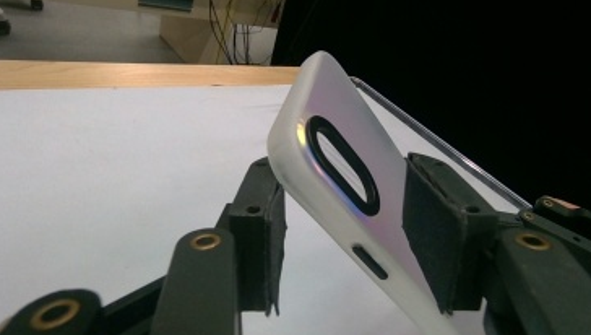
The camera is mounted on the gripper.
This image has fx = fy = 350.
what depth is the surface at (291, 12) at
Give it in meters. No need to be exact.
It's about 1.42 meters away.
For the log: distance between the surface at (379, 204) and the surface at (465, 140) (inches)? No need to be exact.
Approximately 46 inches.
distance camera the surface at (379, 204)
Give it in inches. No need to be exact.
I'd estimate 4 inches.
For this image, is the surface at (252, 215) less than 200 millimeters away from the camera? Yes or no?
Yes
